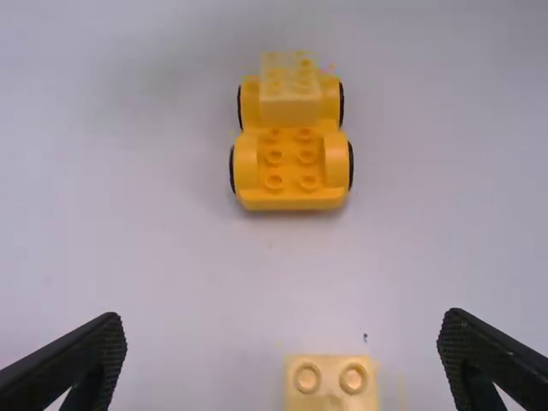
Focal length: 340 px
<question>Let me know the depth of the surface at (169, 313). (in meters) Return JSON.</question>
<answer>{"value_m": 0.151}</answer>
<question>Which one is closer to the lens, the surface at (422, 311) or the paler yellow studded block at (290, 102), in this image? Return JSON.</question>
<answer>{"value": "surface at (422, 311)"}</answer>
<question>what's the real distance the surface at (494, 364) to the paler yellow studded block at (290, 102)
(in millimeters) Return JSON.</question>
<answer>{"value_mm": 139}</answer>
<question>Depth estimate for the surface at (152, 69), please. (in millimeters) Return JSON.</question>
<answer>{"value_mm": 251}</answer>
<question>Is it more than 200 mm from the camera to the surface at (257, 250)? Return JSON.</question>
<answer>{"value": false}</answer>
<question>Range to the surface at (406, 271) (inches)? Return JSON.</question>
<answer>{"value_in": 6.2}</answer>
